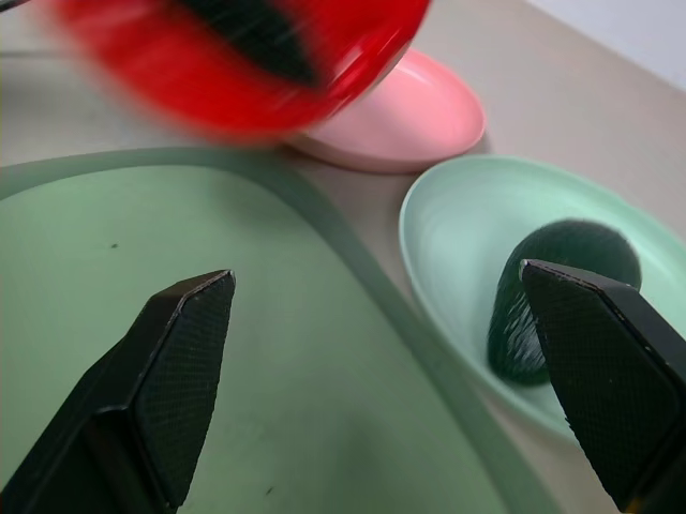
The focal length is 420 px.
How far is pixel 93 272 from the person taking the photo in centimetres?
17.4

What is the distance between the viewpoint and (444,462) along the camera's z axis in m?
0.148

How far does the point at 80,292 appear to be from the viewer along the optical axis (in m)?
0.167

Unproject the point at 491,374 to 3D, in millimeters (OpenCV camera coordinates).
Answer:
(63, 48, 171)

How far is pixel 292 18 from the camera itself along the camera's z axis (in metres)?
0.149

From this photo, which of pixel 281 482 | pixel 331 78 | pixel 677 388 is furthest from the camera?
pixel 331 78

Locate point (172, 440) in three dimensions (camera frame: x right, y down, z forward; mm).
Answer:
(-26, 29, 66)

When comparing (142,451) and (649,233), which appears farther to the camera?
(649,233)

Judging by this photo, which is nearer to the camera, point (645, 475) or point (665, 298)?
point (645, 475)

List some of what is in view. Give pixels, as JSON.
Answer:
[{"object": "pale pink round plastic plate", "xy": [413, 115]}]

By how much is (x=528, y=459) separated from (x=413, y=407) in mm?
46

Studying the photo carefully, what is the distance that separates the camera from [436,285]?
20.2 centimetres

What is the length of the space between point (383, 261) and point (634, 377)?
0.485 ft

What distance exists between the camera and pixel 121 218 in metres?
0.194

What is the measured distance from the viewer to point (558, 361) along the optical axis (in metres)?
0.085

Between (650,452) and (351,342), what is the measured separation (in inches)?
4.68

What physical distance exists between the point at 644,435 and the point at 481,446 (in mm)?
102

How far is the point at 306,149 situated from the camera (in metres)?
0.240
